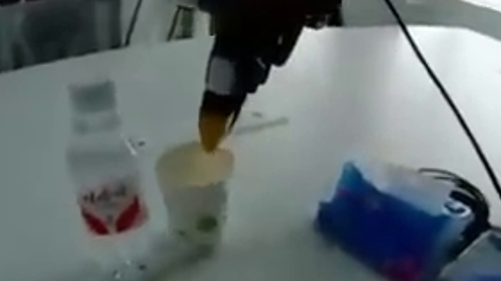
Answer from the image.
**The blue tissue pack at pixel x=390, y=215 or the paper cup: which is more compact in the real world?**
the paper cup

**where is the blue tissue pack at pixel x=390, y=215 relative to the paper cup at pixel x=195, y=174 in camera left/right, up/down, forward/back terms? Answer in meters.**
right 0.176 m, down 0.041 m, forward 0.028 m

